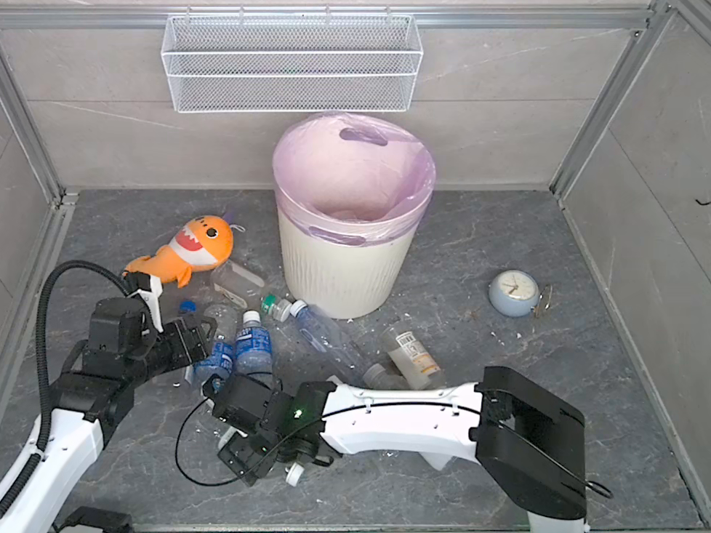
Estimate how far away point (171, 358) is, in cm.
73.1
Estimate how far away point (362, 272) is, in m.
0.881
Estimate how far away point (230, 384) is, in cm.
67.0
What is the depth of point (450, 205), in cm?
120.1
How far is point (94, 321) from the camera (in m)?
0.615
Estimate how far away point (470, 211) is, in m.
1.190
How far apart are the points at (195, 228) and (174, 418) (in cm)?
35.3
